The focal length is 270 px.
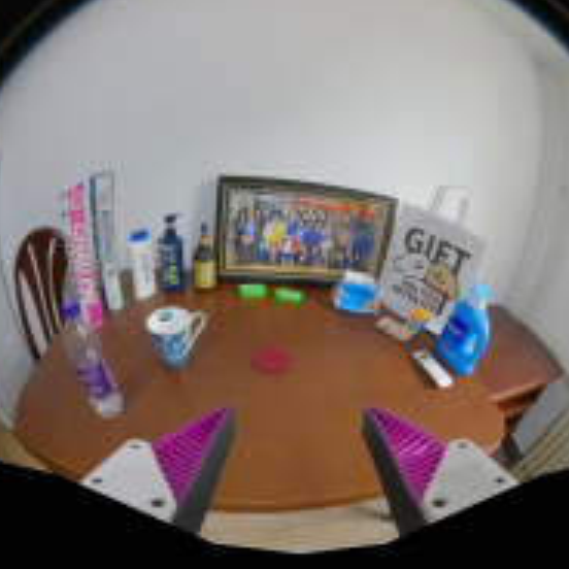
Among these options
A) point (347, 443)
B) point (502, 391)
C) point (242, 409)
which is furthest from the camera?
point (502, 391)

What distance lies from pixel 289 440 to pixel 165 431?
21.8 centimetres

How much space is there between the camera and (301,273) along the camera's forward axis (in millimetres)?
921

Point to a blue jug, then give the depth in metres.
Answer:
(468, 329), 0.559 metres

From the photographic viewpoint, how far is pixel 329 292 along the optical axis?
2.980 ft

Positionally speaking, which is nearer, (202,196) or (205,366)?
(205,366)

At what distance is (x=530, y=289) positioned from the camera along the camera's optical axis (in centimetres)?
102.7

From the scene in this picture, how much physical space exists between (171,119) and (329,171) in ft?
1.850

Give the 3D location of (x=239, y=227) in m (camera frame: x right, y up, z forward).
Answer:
(-0.144, 0.184, 0.847)

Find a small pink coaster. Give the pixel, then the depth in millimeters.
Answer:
(273, 360), 583 millimeters

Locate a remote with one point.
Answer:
[431, 366]

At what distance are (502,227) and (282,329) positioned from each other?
1237 mm

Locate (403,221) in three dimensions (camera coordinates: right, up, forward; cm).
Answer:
(36.2, 20.2, 76.2)

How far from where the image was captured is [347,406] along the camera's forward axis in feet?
1.585

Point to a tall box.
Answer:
(88,236)

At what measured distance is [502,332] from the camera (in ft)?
3.358

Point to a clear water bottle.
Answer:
(91, 360)

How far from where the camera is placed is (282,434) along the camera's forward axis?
415 millimetres

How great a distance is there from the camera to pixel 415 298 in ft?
2.526

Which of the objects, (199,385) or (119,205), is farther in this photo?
(119,205)

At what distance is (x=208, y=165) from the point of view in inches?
31.26

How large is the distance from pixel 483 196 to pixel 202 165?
1.176 meters

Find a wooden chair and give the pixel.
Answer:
[38,273]
